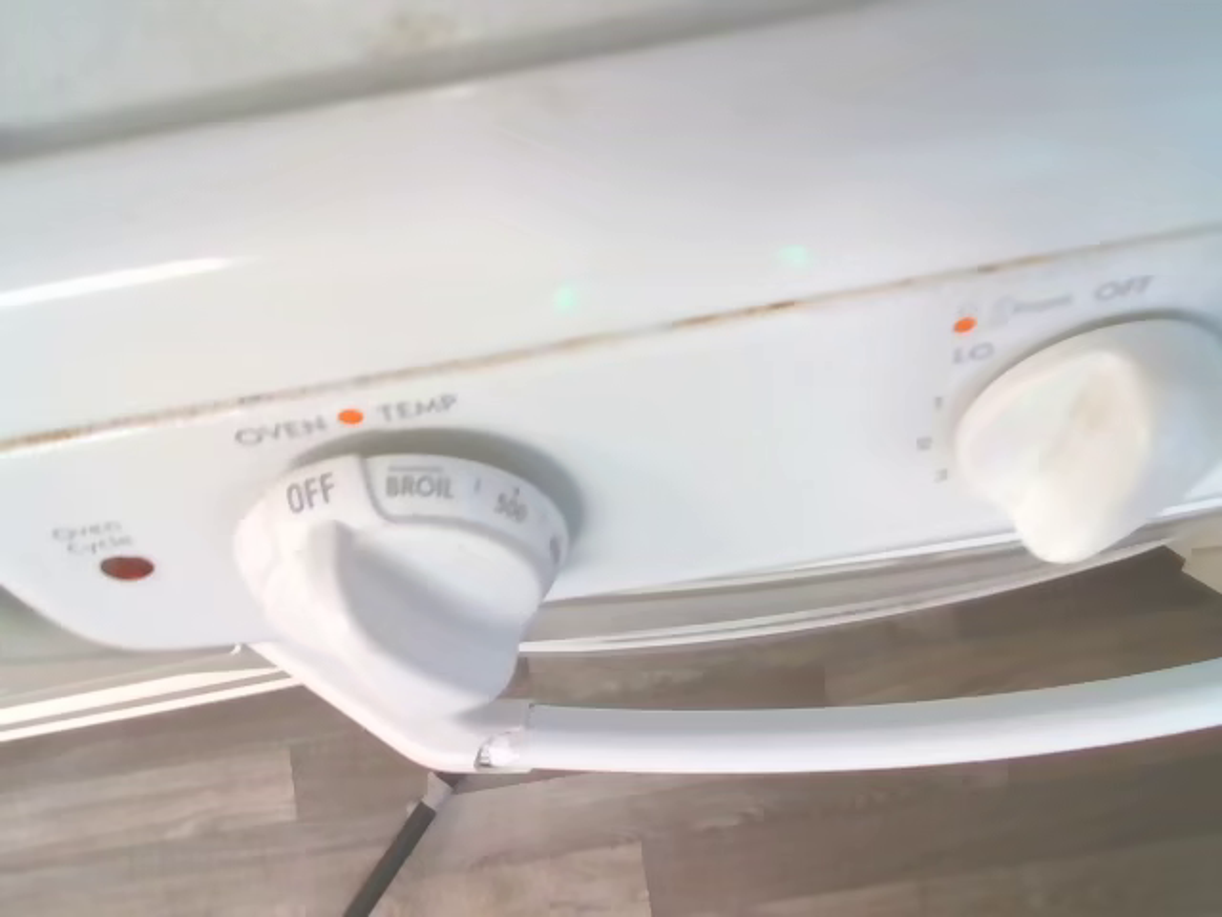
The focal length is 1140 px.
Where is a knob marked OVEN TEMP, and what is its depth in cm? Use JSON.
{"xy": [392, 593], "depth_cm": 19.9}
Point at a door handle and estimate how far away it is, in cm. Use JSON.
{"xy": [860, 726], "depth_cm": 30.0}
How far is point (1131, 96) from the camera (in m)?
0.17
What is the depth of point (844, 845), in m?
1.05
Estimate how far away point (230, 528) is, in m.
0.22
